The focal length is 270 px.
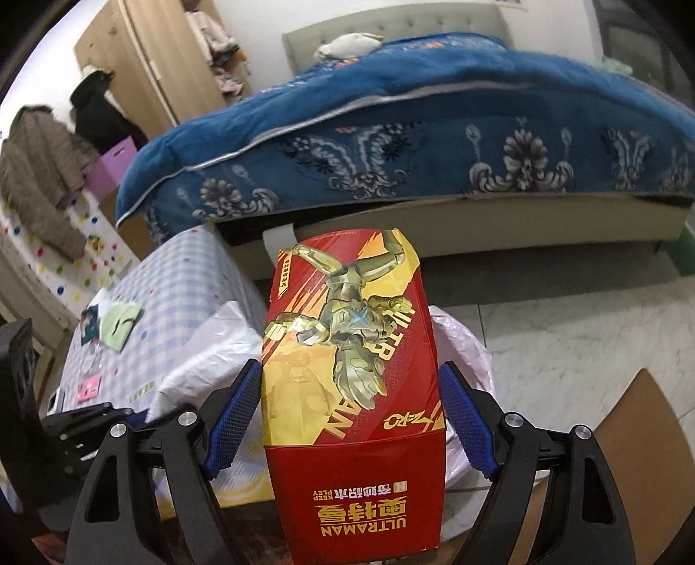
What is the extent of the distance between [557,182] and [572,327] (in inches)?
14.72

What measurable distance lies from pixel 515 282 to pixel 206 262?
2.445 feet

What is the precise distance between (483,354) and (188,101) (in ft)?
6.39

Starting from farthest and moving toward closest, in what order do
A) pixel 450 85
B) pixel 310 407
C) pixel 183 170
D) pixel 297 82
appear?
1. pixel 297 82
2. pixel 183 170
3. pixel 450 85
4. pixel 310 407

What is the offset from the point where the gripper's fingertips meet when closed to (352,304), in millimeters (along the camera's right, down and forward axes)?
(-1, -32, 3)

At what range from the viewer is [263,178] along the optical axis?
0.45m

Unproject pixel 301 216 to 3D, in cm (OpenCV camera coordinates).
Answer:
(-10.5, -16.9, 54.8)

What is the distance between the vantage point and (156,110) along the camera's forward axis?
0.95 metres

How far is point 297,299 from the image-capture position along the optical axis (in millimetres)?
135

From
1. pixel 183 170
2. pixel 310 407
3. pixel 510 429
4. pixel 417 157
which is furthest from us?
pixel 183 170

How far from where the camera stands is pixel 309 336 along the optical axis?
123mm

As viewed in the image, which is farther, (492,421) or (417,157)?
(417,157)

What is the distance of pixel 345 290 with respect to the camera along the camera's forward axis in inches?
5.36

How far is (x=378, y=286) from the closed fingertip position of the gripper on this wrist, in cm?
4.4

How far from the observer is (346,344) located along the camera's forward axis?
12.1 centimetres

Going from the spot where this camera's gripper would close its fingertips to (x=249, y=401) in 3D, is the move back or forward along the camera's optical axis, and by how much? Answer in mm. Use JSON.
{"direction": "back", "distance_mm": 33}

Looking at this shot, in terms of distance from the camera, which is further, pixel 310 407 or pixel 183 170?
pixel 183 170

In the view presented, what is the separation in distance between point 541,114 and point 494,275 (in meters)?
0.48

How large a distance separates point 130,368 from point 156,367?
58mm

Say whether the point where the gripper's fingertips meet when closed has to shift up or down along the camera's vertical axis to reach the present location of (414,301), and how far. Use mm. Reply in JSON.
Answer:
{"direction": "up", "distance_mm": 33}

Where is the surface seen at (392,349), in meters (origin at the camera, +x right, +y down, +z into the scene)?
(0.019, 0.025, 0.120)

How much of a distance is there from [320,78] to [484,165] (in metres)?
0.32

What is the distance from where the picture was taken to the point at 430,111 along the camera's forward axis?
32.6 cm

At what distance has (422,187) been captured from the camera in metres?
0.44

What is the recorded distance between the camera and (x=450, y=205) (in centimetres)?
49.3

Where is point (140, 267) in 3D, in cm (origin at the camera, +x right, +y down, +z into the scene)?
(-43.1, -5.8, 42.2)
